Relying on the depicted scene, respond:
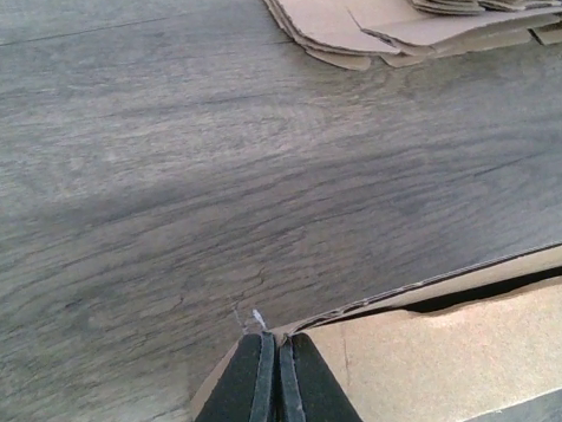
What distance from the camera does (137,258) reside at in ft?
0.811

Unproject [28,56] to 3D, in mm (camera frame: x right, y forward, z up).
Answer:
(-159, 282, 97)

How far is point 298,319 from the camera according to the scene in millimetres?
255

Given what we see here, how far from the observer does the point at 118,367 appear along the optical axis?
0.223 metres

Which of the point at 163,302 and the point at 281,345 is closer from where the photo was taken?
the point at 281,345

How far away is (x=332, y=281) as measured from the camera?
270 millimetres

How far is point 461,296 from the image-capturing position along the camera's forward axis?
0.129 metres

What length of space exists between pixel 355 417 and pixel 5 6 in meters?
0.341

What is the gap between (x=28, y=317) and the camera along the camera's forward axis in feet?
0.728

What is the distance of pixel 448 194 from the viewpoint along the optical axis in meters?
0.318

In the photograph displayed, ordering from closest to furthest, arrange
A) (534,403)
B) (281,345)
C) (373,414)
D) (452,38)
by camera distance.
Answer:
(281,345), (373,414), (534,403), (452,38)

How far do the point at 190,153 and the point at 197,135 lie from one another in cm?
1.4

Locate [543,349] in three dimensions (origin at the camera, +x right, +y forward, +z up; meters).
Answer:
(0.068, 0.121, -0.036)

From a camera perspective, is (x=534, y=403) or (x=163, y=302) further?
(x=534, y=403)

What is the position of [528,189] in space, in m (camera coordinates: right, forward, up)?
(0.181, 0.338, 0.016)

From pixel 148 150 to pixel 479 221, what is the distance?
0.222 meters

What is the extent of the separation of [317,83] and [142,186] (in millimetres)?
147

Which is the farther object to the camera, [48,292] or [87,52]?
[87,52]

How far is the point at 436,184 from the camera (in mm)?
319

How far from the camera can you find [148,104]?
28.9cm

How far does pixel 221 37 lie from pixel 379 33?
0.120m

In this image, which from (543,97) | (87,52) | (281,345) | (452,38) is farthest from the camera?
(543,97)

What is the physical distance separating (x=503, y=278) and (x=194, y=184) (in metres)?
0.184
